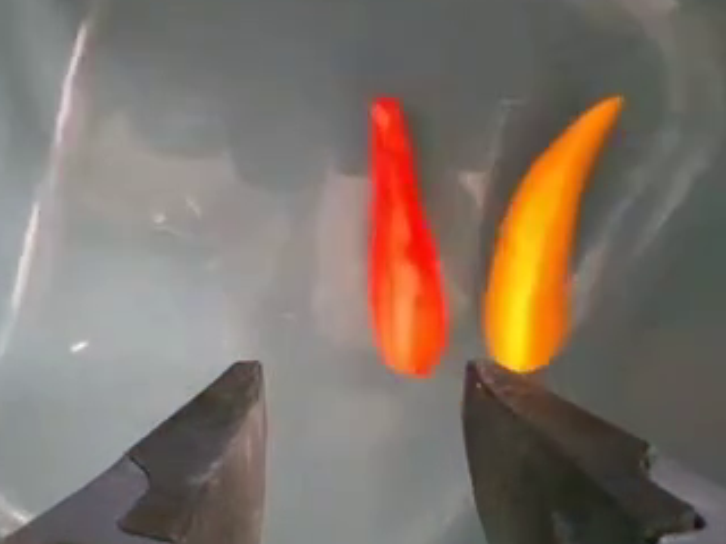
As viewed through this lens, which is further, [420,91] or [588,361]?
[588,361]

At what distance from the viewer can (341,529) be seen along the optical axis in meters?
0.185

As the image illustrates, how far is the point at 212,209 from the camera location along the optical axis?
147 millimetres

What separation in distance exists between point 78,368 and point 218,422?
0.315 feet

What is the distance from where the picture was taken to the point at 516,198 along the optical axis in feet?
0.471

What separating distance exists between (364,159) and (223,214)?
0.030 meters

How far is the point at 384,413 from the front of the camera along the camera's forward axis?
6.67 inches

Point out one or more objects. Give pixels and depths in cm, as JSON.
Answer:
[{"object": "red pepper", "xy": [402, 264], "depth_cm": 14.2}, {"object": "orange pepper", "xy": [541, 245], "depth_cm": 14.1}]

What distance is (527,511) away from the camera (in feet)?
0.277

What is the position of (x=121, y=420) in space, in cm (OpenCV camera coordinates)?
(-5.7, 3.5, 16.9)

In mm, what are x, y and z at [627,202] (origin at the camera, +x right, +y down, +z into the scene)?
(52, -14, 149)

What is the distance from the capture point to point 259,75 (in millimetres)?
135

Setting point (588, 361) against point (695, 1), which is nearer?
point (695, 1)

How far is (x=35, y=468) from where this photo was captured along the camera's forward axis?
0.176m

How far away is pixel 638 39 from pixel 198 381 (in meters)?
0.113

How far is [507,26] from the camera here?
0.133 metres

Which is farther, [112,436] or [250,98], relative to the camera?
[112,436]

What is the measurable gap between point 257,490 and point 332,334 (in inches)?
2.81
